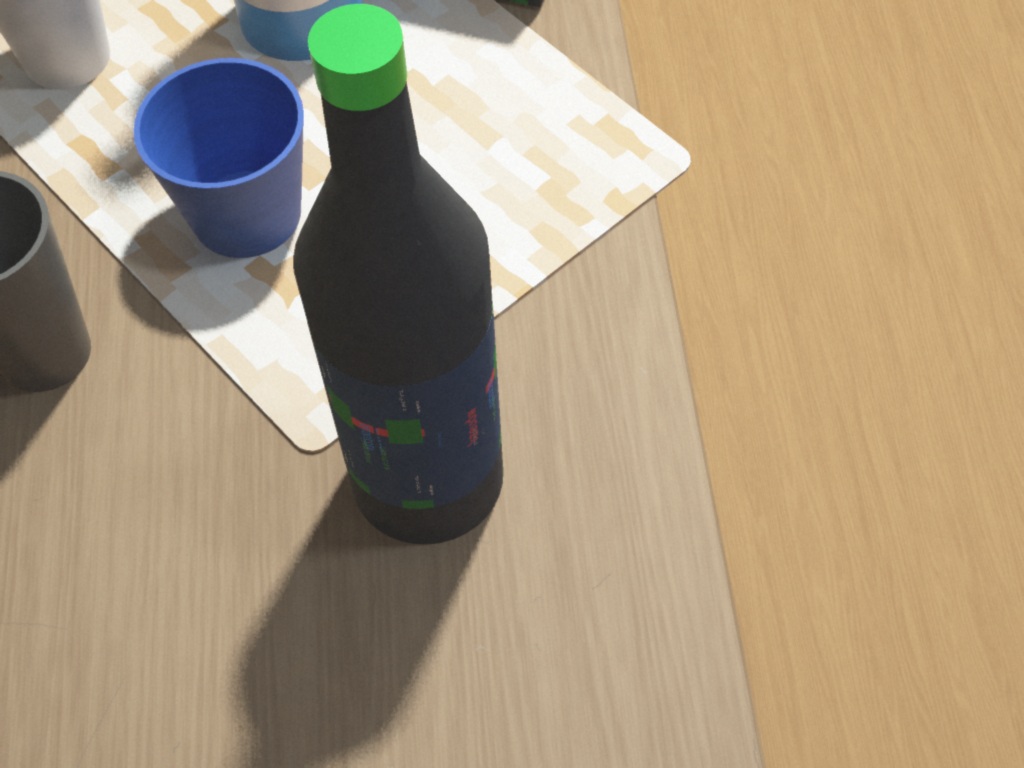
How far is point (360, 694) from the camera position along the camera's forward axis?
64.5 cm

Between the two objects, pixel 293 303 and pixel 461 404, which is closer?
pixel 461 404

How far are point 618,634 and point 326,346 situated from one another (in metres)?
0.209

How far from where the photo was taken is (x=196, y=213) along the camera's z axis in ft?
2.389

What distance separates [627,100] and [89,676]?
437mm

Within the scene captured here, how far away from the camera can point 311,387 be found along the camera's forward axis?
2.385ft

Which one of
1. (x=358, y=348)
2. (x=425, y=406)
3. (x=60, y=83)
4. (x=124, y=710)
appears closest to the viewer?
(x=358, y=348)

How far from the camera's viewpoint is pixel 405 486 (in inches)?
24.79

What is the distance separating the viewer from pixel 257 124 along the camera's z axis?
77.0 cm

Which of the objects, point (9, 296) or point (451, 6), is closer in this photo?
point (9, 296)

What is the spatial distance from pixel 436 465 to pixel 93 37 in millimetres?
377

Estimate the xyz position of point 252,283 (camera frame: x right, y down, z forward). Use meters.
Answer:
(-0.140, -0.054, 0.762)

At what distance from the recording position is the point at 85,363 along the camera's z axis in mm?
740

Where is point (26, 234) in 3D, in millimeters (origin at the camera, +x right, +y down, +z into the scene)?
(-242, -74, 701)

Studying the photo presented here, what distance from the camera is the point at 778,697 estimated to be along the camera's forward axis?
139.2 cm

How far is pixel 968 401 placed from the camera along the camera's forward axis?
5.114 feet

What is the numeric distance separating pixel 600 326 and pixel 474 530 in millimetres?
135
